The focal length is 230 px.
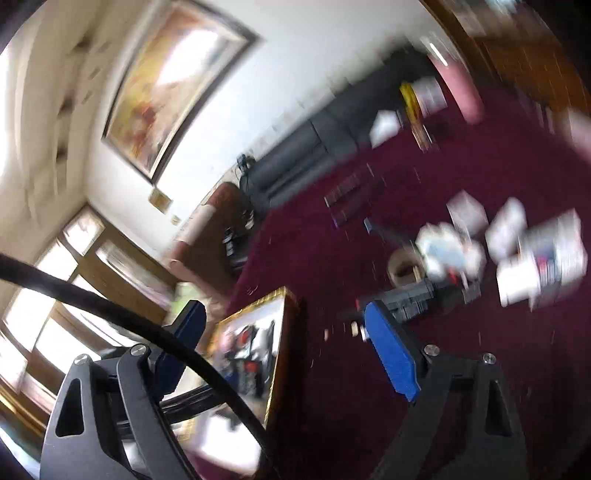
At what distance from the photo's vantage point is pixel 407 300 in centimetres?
22.5

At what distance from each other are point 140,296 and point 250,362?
3.154m

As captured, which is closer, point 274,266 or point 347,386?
point 347,386

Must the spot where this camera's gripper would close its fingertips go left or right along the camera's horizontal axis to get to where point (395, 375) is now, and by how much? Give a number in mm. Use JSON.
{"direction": "right", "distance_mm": 44}

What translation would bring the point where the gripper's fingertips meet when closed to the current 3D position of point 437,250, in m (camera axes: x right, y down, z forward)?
(0.163, -0.029, 0.076)

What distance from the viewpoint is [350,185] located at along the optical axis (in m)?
0.531

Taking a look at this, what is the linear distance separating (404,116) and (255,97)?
3.561 ft

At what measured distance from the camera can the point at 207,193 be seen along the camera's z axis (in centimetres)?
218.5

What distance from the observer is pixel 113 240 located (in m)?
2.680

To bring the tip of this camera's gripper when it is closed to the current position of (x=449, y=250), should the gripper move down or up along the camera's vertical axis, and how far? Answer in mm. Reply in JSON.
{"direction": "up", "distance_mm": 29}

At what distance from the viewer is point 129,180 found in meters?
2.224

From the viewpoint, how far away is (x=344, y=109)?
1.227 metres

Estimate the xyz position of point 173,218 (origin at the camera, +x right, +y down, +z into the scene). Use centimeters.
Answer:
(-134.0, -30.3, 251.6)

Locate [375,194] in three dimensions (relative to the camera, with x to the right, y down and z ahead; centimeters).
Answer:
(18.6, -9.9, 43.4)

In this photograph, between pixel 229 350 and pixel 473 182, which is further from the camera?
pixel 229 350

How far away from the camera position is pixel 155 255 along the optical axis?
3100 mm

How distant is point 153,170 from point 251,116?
1266 mm

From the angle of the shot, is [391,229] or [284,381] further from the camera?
[391,229]

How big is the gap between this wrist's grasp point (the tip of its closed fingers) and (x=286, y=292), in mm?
262

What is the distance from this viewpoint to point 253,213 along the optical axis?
1.859 metres

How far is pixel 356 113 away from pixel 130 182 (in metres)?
2.550

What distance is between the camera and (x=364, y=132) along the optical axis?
1242 millimetres

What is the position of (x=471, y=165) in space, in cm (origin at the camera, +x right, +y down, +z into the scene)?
(30.8, -12.8, 26.4)

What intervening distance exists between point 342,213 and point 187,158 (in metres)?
1.954

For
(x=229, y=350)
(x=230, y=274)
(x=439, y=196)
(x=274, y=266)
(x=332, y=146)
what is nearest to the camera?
(x=439, y=196)

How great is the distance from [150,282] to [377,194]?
11.033ft

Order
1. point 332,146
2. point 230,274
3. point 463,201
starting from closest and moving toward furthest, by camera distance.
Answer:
point 463,201 → point 332,146 → point 230,274
